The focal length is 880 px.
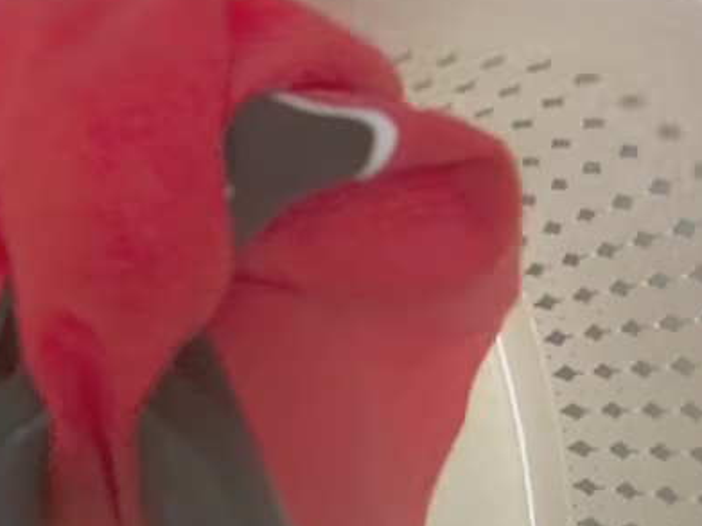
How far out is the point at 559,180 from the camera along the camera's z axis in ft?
0.992

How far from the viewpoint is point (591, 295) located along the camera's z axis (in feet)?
1.067

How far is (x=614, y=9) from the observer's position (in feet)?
0.753

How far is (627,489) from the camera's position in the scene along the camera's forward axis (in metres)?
0.321

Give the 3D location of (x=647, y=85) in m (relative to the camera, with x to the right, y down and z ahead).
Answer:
(0.074, -0.047, 0.254)

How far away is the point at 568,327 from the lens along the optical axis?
33.5cm

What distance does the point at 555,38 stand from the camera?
0.240 m

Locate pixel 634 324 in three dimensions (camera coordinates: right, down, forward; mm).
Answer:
(86, 19, 312)

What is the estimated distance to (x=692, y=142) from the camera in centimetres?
26.4

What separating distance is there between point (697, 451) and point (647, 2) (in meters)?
0.138

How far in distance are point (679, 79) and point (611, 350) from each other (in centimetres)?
10.3

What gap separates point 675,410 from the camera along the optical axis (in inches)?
11.83

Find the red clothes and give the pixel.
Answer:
(336, 376)
